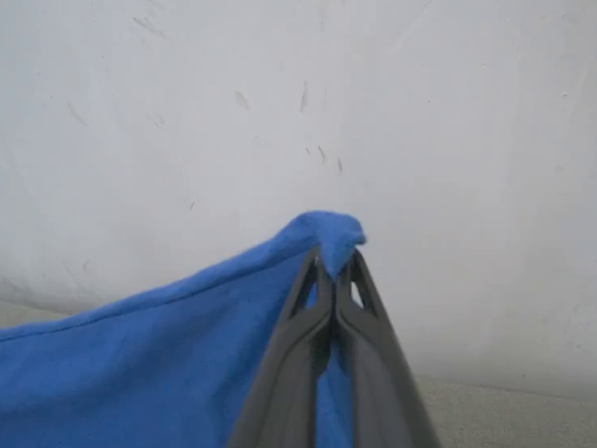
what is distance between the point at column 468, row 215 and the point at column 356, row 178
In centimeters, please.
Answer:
11.7 cm
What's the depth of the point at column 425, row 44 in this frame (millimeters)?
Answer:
308 mm
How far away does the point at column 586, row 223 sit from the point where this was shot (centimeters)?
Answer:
34.8 cm
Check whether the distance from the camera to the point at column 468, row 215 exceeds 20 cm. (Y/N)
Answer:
Y
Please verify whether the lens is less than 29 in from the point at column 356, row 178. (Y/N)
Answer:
Y
